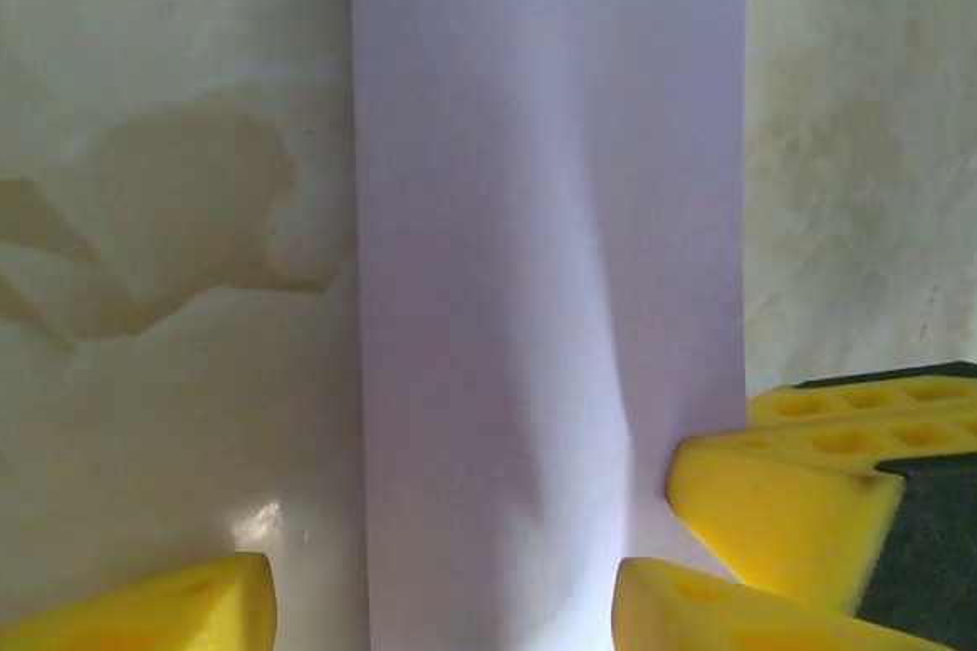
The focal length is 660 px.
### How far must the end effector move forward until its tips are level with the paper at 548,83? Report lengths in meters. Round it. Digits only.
0.04

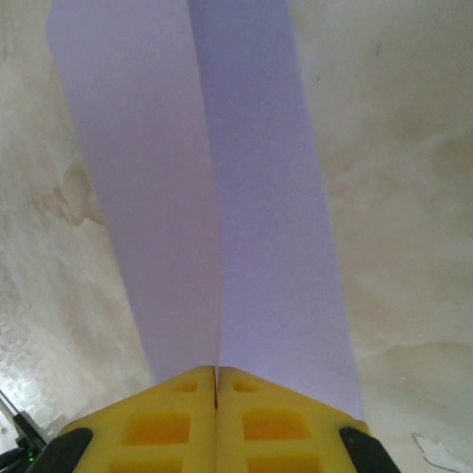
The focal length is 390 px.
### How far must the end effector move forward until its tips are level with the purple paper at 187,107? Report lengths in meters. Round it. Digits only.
0.04

